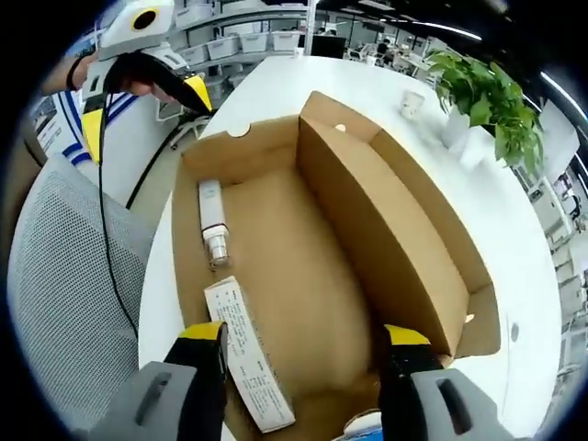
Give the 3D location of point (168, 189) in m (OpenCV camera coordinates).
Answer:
(-1.102, -0.385, 1.274)

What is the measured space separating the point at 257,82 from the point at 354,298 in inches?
28.44

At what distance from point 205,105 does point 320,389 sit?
0.959ft

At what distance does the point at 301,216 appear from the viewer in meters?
0.239

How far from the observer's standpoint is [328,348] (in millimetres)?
169

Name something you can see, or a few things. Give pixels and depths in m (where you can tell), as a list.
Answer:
- shoe box (322, 266): 0.210 m
- mesh chair (64, 303)
- printed paper strip (248, 367): 0.105 m

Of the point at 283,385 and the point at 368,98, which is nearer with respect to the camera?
the point at 283,385

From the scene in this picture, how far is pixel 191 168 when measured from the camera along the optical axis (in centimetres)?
20.1

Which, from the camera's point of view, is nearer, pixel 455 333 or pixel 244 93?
pixel 455 333

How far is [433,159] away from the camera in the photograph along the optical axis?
34.0cm

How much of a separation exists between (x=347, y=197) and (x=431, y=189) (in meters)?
0.149

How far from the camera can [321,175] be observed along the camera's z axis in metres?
0.215

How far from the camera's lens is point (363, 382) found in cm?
15.0

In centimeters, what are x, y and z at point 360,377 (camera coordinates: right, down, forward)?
(5.8, 14.3, 15.4)

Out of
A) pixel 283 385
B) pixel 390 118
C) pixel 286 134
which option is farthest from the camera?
pixel 390 118

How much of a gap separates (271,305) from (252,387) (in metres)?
0.094

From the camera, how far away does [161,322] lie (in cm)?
16.5

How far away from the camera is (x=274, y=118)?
200mm
